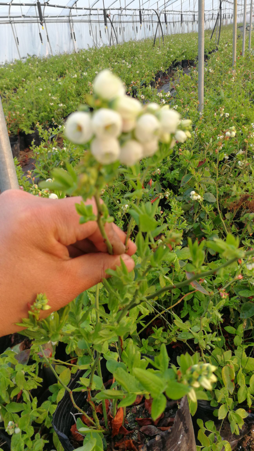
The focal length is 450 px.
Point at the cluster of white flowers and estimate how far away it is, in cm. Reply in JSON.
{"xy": [124, 124], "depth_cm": 22.1}
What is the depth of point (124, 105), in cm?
21.7
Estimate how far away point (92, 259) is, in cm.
32.4
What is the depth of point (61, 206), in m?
0.32
